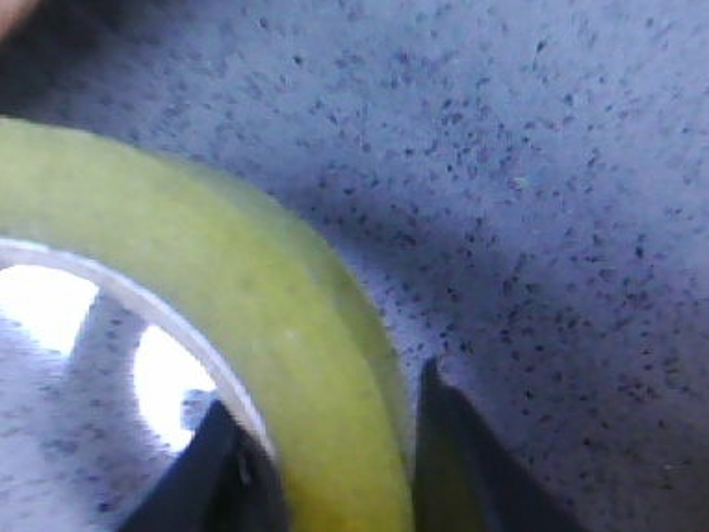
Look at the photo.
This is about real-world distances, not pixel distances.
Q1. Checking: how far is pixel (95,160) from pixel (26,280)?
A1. 14.6 centimeters

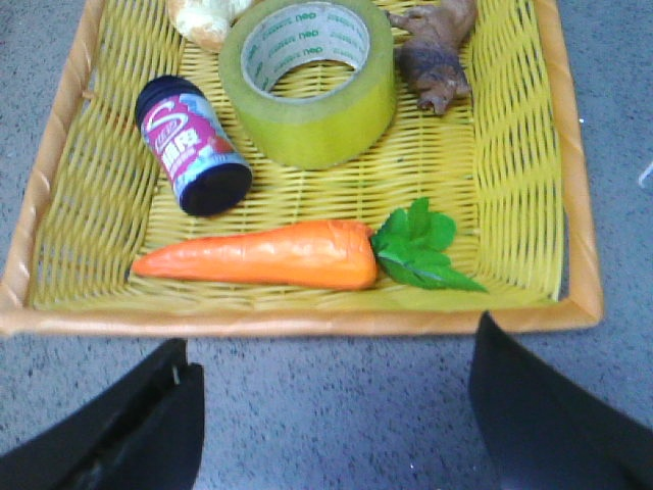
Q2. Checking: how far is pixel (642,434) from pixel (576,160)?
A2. 21.7 centimeters

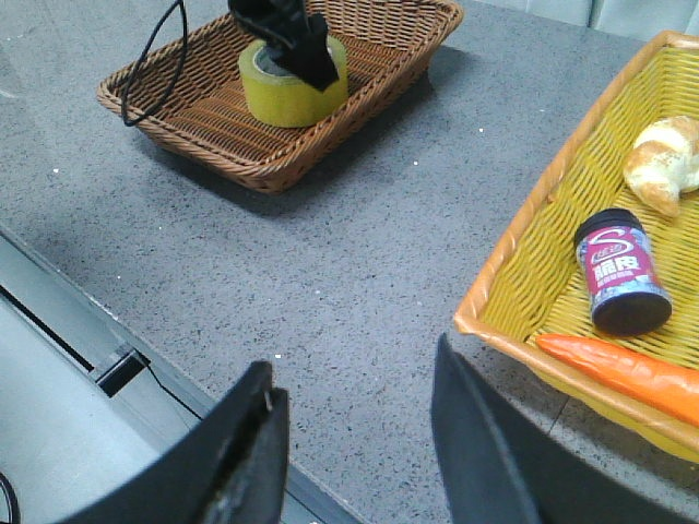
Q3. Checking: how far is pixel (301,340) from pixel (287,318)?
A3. 2.3 centimeters

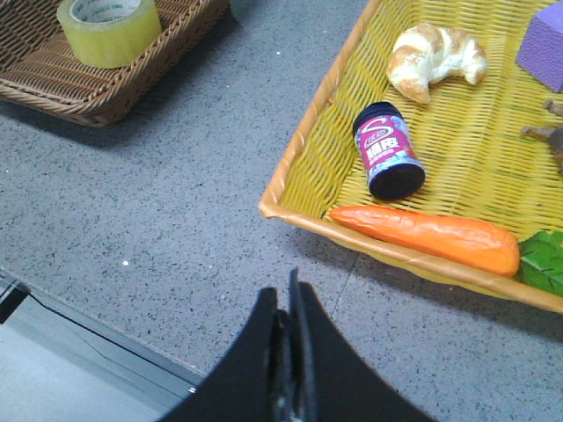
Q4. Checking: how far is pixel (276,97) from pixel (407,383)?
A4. 32.2 centimeters

